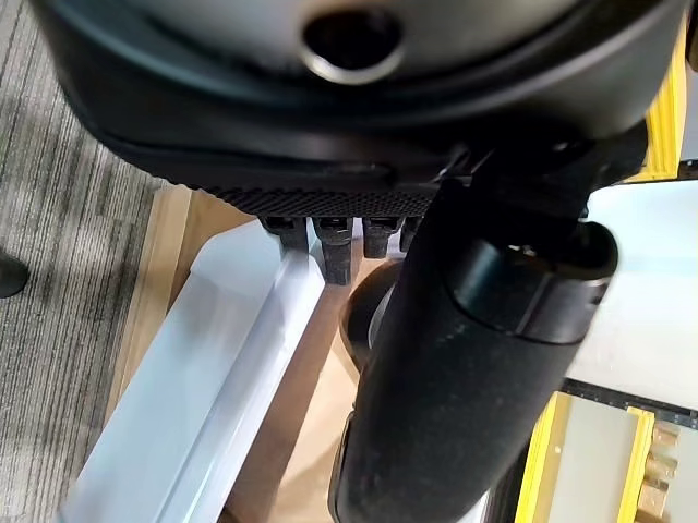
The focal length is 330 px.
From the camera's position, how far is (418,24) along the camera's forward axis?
0.038m

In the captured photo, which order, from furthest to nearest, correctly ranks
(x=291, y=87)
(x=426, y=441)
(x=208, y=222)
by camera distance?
1. (x=208, y=222)
2. (x=426, y=441)
3. (x=291, y=87)

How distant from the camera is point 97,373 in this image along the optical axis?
1.612 ft

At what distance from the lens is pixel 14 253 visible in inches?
16.61

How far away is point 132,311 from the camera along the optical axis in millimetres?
508

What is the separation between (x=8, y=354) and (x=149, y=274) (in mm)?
199

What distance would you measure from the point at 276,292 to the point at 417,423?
15.2cm

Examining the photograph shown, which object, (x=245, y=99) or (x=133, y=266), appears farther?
(x=133, y=266)

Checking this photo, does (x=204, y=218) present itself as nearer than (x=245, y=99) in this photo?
No

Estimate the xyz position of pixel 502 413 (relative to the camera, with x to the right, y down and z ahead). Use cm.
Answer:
(2.8, 2.8, 6.5)

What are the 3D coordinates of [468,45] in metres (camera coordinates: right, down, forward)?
(0.013, -0.029, 0.040)

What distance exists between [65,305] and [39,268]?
0.194 feet

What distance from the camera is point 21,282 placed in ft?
1.371

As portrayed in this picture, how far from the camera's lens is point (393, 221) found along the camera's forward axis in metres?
0.133

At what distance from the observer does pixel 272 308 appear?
203 mm

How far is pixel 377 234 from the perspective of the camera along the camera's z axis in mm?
146

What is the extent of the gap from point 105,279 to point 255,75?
579 mm

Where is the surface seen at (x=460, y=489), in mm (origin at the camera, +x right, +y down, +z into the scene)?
(22, 50, 75)

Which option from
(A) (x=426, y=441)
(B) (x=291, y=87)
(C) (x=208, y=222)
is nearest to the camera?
(B) (x=291, y=87)

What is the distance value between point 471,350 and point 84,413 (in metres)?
0.642

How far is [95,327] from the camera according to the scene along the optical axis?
1.587 ft

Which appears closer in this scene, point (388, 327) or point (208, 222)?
point (388, 327)

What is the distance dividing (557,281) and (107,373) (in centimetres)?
63.5
